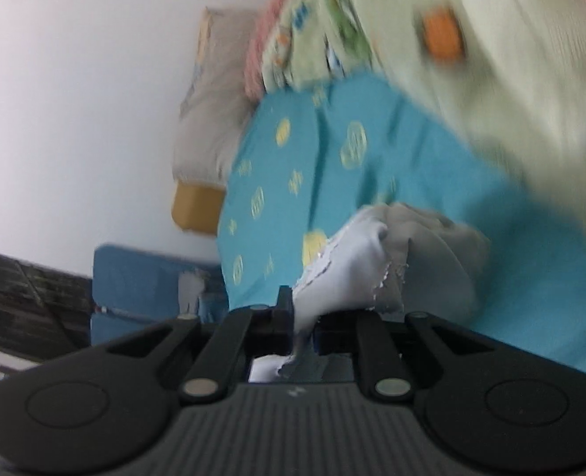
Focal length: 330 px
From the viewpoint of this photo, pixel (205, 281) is 135.4 centimeters away.
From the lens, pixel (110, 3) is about 93.5 centimeters away.
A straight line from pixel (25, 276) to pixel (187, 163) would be 125.5 centimeters long.
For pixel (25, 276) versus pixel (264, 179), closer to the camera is pixel (264, 179).
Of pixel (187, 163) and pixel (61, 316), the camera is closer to pixel (187, 163).
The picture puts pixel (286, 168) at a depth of 77.0 centimeters.
